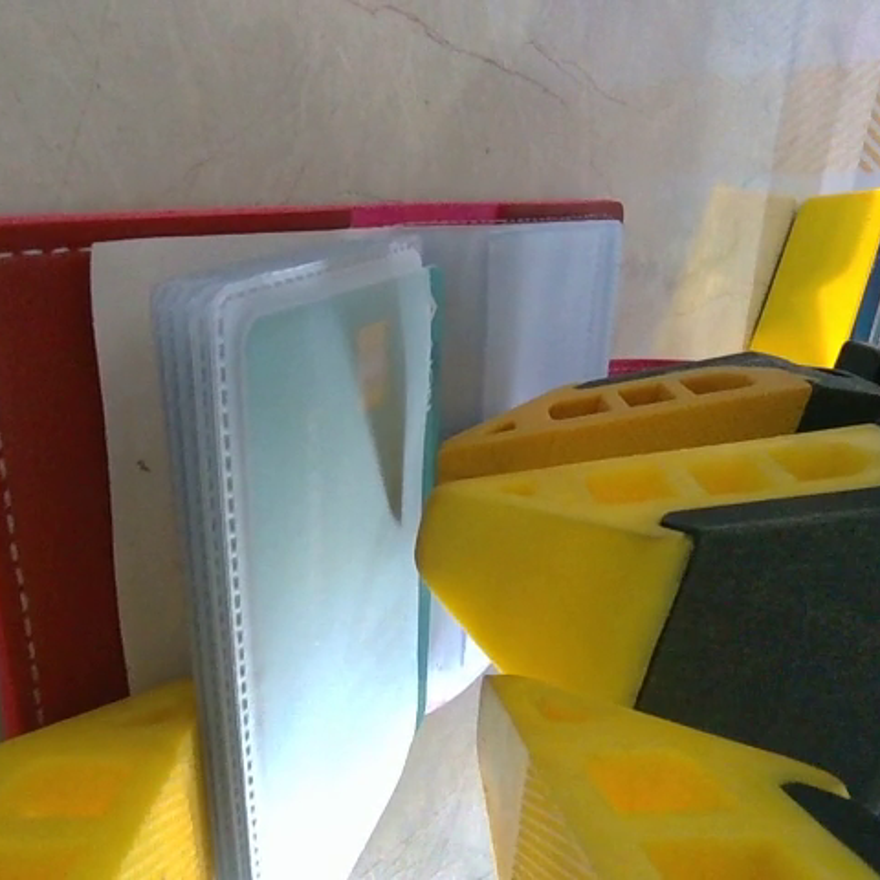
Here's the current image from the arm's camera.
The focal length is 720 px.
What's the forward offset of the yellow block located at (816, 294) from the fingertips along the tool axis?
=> 26.9 centimeters.
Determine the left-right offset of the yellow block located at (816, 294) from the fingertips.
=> Right by 22.5 centimeters.
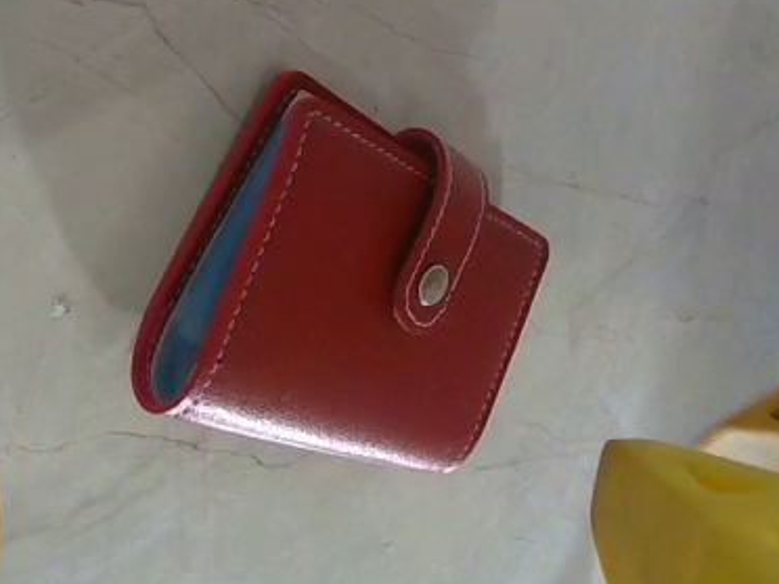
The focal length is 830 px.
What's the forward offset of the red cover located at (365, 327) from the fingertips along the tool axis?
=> 8.3 centimeters.
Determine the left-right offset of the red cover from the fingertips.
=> Right by 1.7 centimeters.
